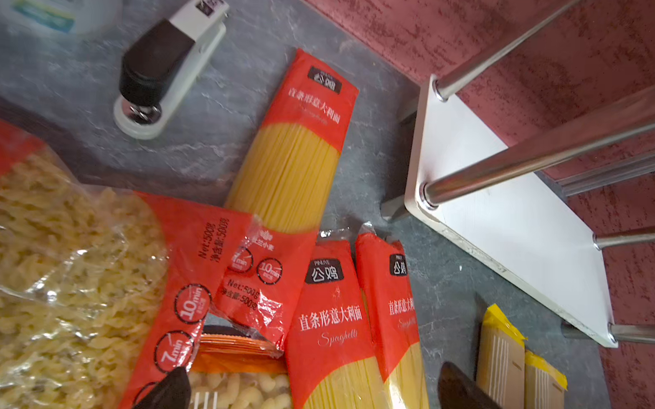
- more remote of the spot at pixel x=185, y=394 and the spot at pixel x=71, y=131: the spot at pixel x=71, y=131
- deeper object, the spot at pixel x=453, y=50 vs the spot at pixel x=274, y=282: the spot at pixel x=453, y=50
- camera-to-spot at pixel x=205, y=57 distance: 0.277 metres
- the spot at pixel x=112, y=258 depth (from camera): 0.158 metres
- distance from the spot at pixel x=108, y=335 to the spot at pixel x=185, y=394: 0.104 metres
